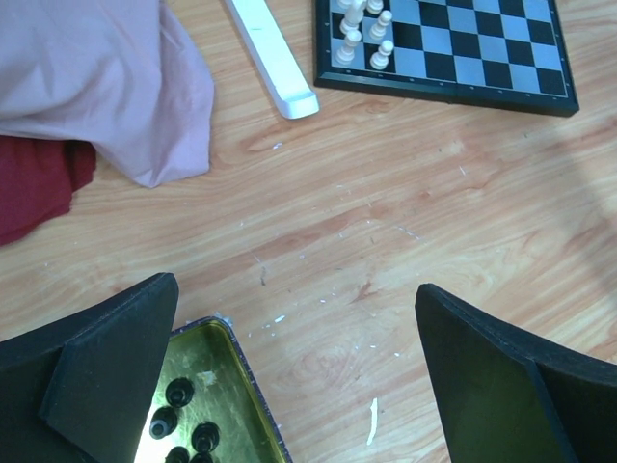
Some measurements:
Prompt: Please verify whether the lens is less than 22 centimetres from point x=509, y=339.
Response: Yes

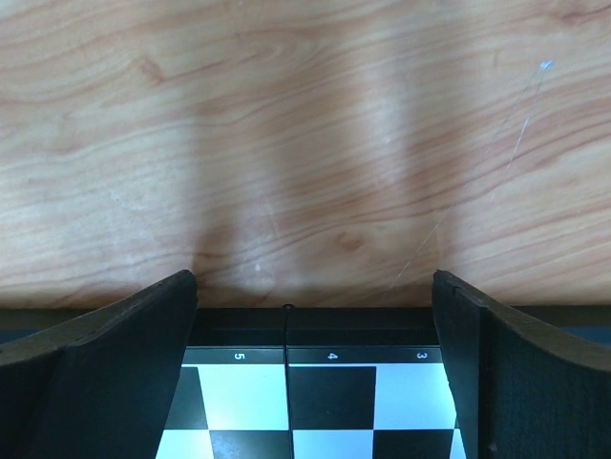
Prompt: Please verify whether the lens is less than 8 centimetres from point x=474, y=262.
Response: No

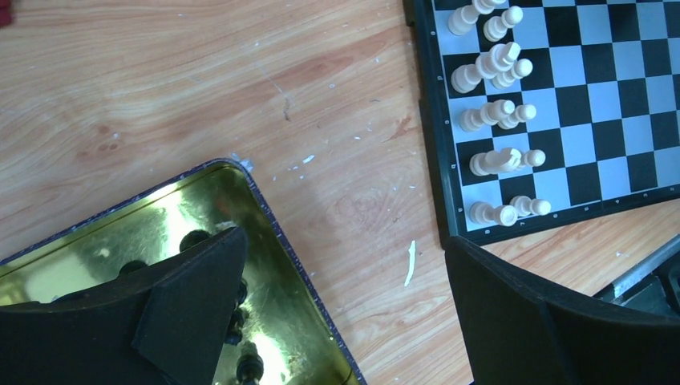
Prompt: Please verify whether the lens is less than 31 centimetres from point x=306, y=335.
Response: Yes

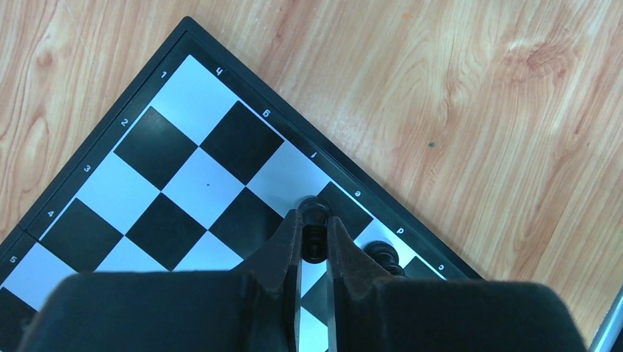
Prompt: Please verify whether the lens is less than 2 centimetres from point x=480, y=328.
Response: No

